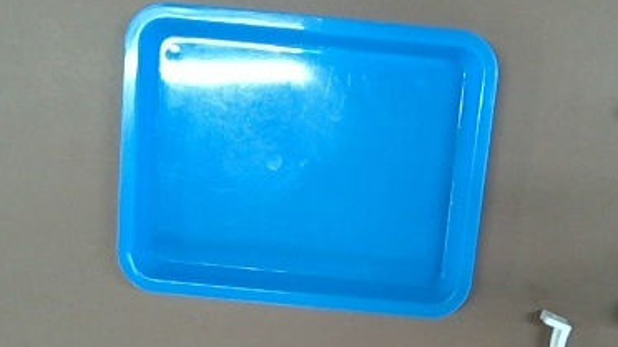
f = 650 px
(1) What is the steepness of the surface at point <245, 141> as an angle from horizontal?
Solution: around 0°
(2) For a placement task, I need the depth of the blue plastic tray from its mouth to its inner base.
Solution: around 27 millimetres
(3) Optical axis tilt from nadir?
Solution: around 6°
